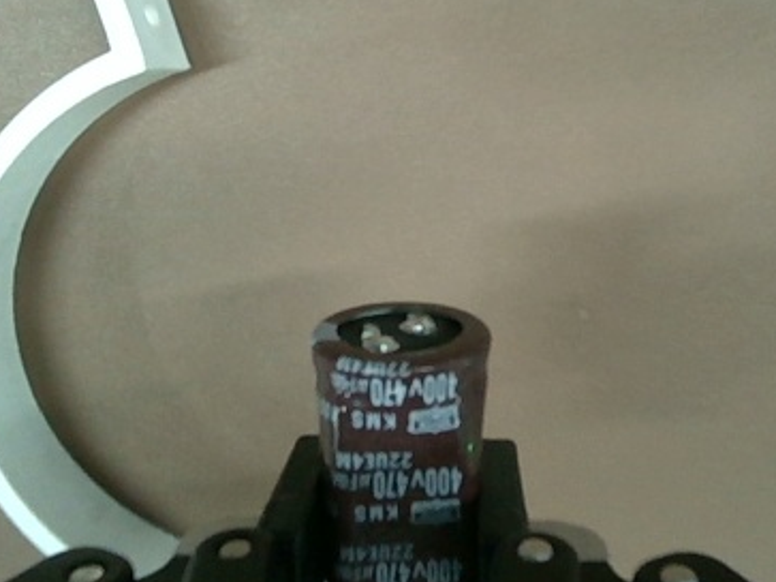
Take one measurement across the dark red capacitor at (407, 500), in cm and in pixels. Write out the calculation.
Real size ~ 2.3 cm
Endpoints: (330, 500), (475, 500)
Apparent size = 475 - 330 = 145 px
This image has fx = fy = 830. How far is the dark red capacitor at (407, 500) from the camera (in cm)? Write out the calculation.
Distance from the camera = focal length * real size / apparent size = 830 * 2.3 / 145 = 13.2 cm
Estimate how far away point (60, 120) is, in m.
0.201
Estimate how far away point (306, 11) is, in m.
0.213
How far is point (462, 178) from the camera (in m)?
0.221
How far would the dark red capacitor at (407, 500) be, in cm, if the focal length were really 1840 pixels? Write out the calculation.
Distance from the camera = focal length * real size / apparent size = 1840 * 2.3 / 145 = 29.2 cm
